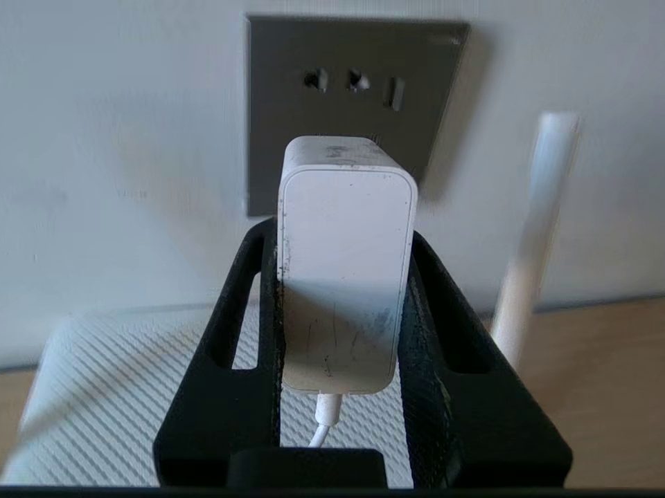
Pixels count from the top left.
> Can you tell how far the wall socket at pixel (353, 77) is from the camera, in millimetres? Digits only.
185
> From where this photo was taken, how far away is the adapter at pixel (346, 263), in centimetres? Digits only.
9.7
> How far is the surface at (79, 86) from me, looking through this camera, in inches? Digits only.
6.5
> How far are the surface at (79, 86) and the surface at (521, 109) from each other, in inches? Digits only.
7.7
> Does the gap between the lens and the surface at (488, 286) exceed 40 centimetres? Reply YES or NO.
NO
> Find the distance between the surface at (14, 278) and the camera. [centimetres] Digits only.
21.6
